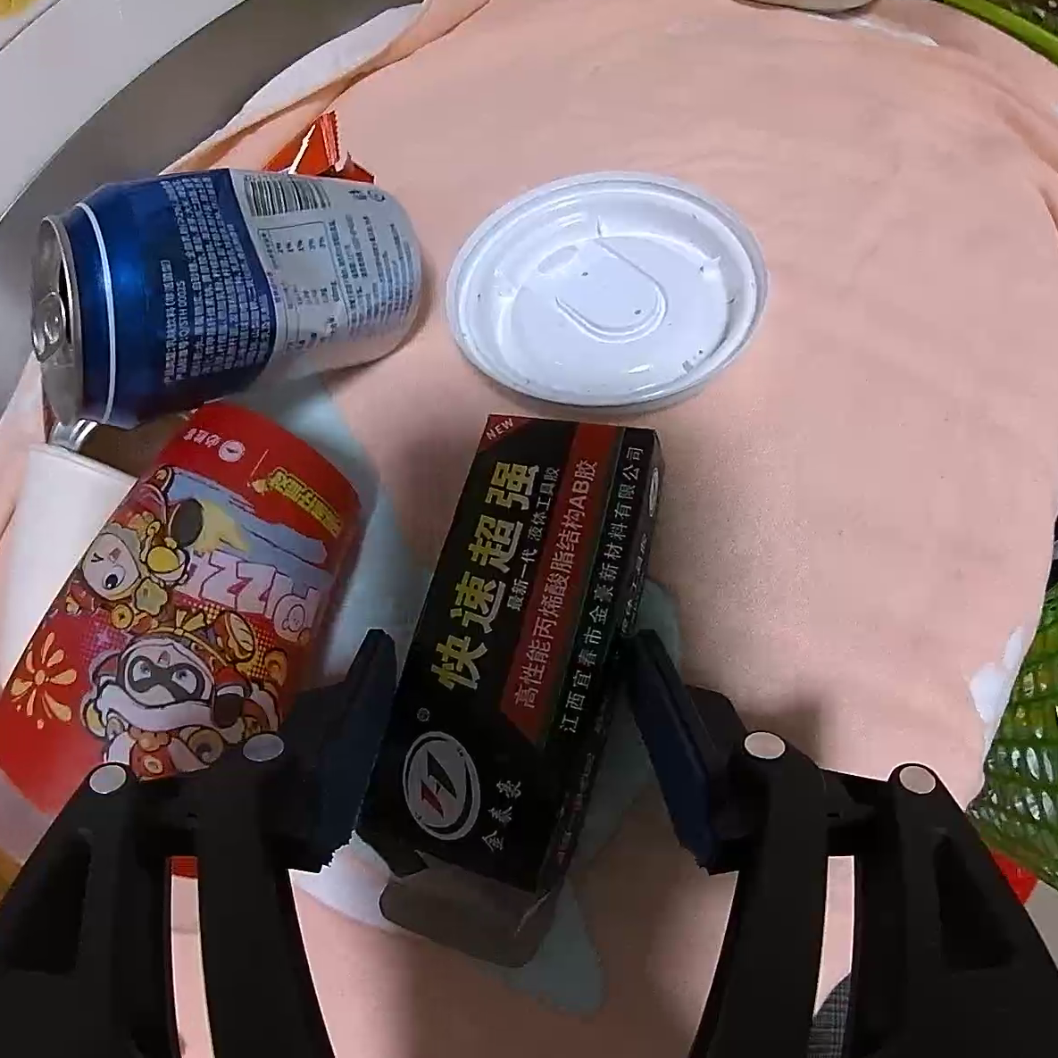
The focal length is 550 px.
A laser rangefinder at the camera fires one pulse that strikes both the blue can at (169, 286) and the white plastic lid at (605, 290). Does the reflection off the blue can at (169, 286) come back later?
no

Where should a robot be, right or left of the blue can at (169, 286), to pull it away from the side edge of the picture it's nearest?
right

If a robot mixed up left and right and fetched what it thought was the left one of the red noodle cup at (174, 648) and the white plastic lid at (605, 290) in this image, which would it bring, the white plastic lid at (605, 290) or the red noodle cup at (174, 648)?
the white plastic lid

If the blue can at (169, 286) and the white plastic lid at (605, 290) swapped places, which way would the white plastic lid at (605, 290) have to move across the image, right or left?
left

